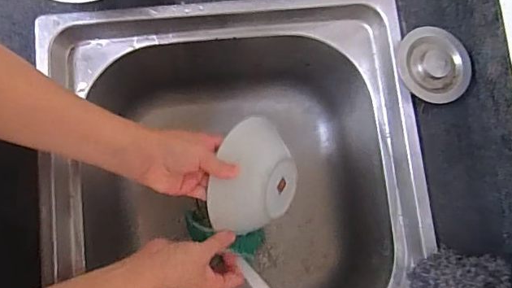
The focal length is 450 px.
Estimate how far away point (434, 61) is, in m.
0.48
